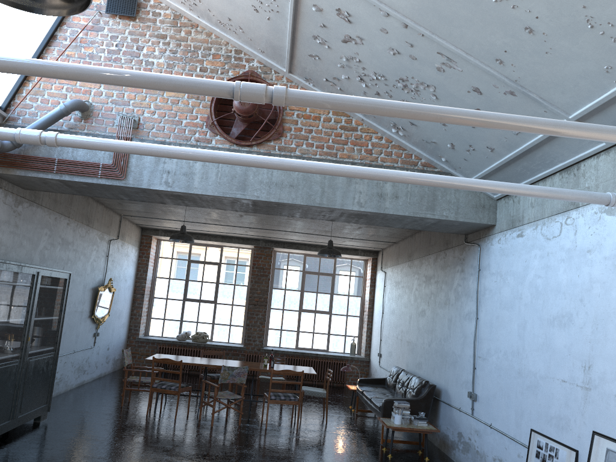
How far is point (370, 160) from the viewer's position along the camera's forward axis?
744 cm

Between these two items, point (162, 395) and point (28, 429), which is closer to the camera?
point (28, 429)

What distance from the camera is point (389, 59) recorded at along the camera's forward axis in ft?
18.6

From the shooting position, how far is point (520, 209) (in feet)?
21.8

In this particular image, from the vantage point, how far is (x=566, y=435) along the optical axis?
5.16 meters

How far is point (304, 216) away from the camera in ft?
26.4

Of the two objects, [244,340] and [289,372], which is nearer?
[289,372]

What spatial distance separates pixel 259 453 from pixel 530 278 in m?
4.32

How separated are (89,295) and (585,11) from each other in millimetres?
10504

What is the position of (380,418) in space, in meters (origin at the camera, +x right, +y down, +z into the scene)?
(1.14, 2.95, 8.40)

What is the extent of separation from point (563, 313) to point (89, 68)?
4900 mm

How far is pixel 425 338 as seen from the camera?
33.1ft

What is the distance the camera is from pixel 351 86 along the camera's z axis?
22.0 feet

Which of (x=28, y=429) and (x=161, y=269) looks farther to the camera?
(x=161, y=269)

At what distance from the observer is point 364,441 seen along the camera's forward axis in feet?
28.6

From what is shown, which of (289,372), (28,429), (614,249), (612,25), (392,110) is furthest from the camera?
(289,372)

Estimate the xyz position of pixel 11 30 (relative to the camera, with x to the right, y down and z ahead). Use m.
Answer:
(-3.67, -2.48, 6.60)

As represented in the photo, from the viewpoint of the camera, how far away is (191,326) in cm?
1574

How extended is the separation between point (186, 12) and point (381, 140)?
128 inches

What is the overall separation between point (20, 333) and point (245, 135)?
160 inches

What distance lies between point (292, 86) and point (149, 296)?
10066mm

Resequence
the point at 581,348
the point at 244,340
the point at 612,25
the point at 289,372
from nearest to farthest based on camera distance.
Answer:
the point at 612,25
the point at 581,348
the point at 289,372
the point at 244,340

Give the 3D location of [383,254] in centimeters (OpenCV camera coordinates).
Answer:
(209, 66, 1476)
